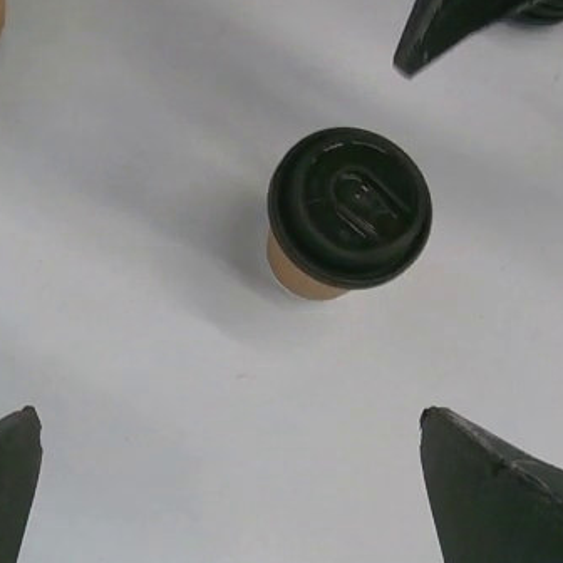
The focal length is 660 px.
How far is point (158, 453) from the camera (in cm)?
40.0
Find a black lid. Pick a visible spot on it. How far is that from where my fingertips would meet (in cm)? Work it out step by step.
Where the fingertips would meet: at (227, 423), depth ~ 14.9 cm
Black lid: at (351, 196), depth ~ 33.8 cm
Forward = object depth - fingertip depth = 33.8 - 14.9 = 18.9 cm
Right of the fingertips ~ 6.1 cm
Down from the fingertips ~ -9.4 cm
Straight-line distance = sqrt(forward**2 + right**2 + down**2) = sqrt(18.9**2 + 6.1**2 + (-9.4)**2) = 22.0 cm
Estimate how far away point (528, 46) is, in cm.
49.3
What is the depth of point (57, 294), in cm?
41.0
